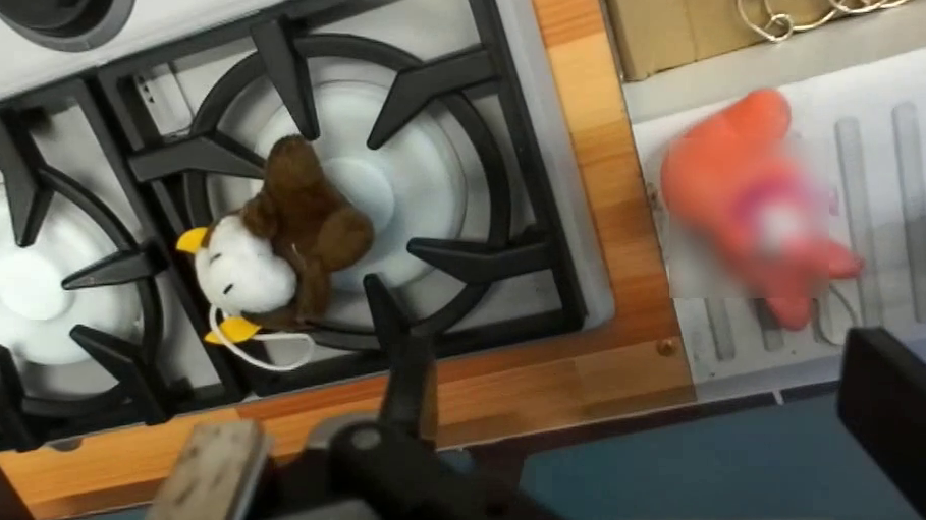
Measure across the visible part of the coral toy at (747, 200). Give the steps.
True span ≈ 8.1 cm
Edges: (710, 117), (805, 327)
Span in pixels = sqrt((805 - 710)^2 + (327 - 117)^2) = 230 px
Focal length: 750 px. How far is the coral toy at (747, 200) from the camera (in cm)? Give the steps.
Depth = focal length * true span / span in pixels = 750 * 8.1 / 230 = 26.4 cm
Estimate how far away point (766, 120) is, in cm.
23.6
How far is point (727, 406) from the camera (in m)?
0.293
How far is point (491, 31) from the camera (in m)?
0.232
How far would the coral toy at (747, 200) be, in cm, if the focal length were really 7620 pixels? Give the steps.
Depth = focal length * true span / span in pixels = 7620 * 8.1 / 230 = 268.4 cm
